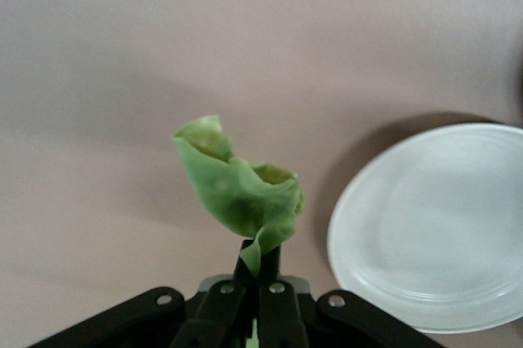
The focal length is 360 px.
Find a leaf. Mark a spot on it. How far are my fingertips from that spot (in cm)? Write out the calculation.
Where the fingertips would meet: at (260, 272), depth ≈ 16.4 cm
Leaf: at (239, 192), depth ≈ 13.3 cm
Forward = object depth - fingertip depth = 13.3 - 16.4 = -3.1 cm
Right of the fingertips ≈ -0.6 cm
Down from the fingertips ≈ -4.2 cm
Distance = √(forward² + right² + down²) = √((-3.1)² + (-0.6)² + (-4.2)²) = 5.3 cm
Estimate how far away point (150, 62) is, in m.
0.27
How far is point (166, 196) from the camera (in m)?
0.31
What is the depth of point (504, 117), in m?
0.26
